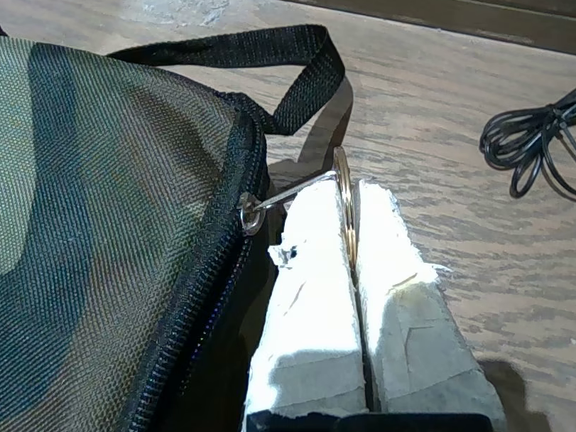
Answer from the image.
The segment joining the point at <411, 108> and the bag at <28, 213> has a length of 25.4 centimeters.
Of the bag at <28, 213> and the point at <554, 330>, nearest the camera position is the bag at <28, 213>.
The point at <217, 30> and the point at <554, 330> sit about 31.8 centimeters from each other.
